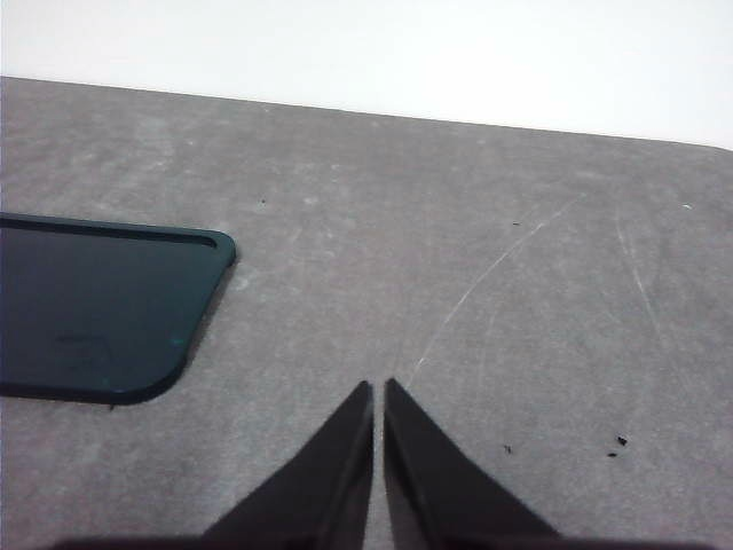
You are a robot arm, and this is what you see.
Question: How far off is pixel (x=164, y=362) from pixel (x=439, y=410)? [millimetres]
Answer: 147 mm

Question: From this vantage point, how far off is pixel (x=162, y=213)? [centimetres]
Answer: 41.0 cm, roughly.

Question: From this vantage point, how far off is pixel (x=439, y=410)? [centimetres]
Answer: Its depth is about 26.9 cm.

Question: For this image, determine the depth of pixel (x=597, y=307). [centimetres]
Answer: That's 35.9 cm.

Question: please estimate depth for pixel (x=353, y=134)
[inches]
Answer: Depth: 23.8 in.

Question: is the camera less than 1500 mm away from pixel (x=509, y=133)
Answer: Yes.

